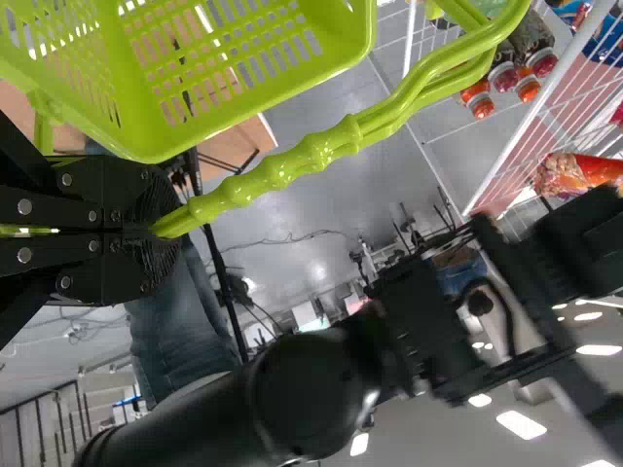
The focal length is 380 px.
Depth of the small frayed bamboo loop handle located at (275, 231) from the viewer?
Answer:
Not visible
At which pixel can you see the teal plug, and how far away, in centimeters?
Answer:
Not found
